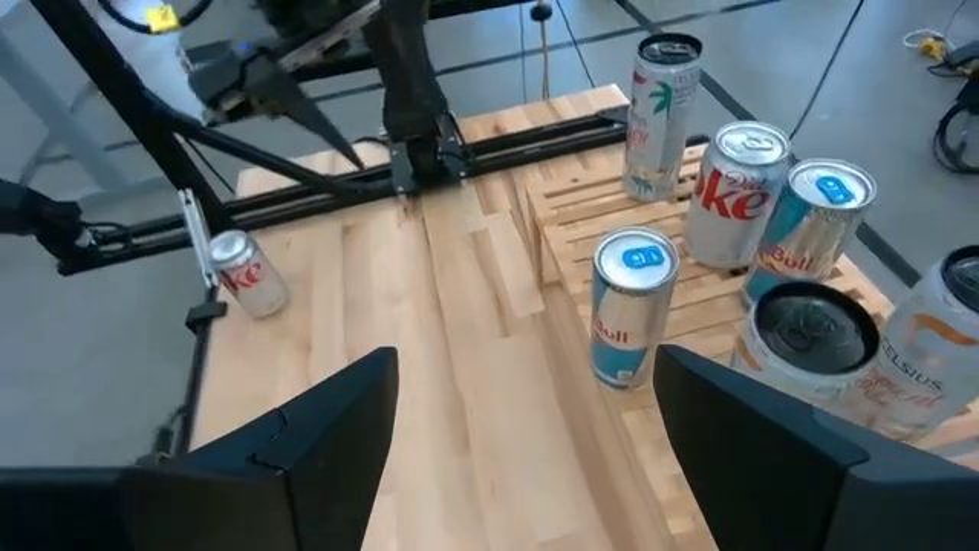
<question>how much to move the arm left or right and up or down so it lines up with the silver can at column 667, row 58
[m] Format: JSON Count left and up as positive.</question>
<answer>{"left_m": -0.144, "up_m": 0.084}</answer>
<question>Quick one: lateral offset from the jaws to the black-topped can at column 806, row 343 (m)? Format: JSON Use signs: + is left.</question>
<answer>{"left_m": -0.144}</answer>
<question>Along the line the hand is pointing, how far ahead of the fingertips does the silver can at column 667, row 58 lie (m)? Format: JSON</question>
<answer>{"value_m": 0.364}</answer>
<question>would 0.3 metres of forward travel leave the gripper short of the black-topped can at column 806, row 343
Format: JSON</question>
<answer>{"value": false}</answer>
